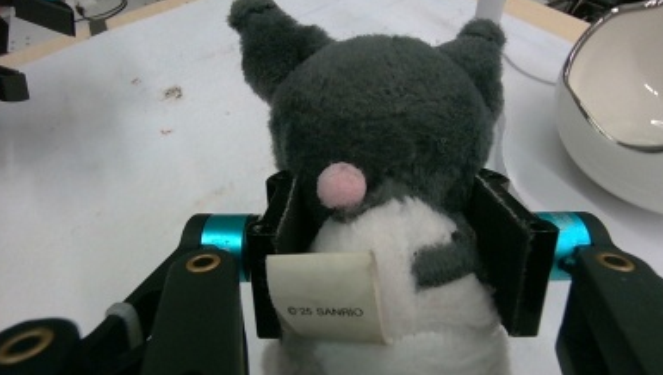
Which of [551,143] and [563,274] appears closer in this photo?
[563,274]

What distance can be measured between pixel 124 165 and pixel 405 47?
0.943 feet

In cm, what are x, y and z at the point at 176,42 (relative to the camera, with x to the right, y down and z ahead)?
(-17.3, -16.3, 42.1)

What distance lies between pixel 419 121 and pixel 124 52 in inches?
17.65

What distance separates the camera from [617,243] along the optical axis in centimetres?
20.4

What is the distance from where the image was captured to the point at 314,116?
7.1cm

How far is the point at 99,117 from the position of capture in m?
0.347

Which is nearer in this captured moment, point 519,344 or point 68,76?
point 519,344

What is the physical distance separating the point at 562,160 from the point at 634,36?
0.286 feet

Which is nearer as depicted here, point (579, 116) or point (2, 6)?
point (579, 116)

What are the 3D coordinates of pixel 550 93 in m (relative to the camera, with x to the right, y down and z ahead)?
(0.173, -0.074, 0.287)

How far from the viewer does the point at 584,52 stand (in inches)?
8.89

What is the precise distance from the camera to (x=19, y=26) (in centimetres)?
170.8

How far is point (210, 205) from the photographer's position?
265 mm

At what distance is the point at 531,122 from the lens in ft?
0.883

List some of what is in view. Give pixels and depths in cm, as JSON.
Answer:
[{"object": "dark grey plush toy", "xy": [384, 121], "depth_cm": 6.7}, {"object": "bowl", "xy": [643, 97], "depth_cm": 24.1}]

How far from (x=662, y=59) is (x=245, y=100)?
308 millimetres

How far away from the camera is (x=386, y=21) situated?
401 mm
